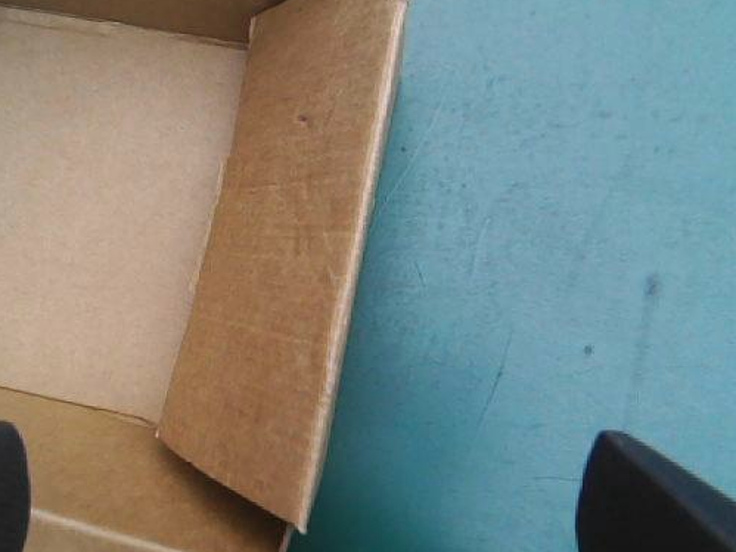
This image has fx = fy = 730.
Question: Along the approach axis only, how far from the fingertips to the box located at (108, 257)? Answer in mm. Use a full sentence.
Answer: The gripper's remaining advance to be level with the box located at (108, 257) is 218 mm.

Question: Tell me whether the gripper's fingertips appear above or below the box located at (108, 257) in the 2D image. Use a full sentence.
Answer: The gripper's fingertips appear below the box located at (108, 257) in the 2D image.

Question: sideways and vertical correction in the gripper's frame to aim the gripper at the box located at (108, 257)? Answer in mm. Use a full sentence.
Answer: The in-plane displacement from the gripper axis to the box located at (108, 257) amounts to 90 mm to the left and 34 mm down.

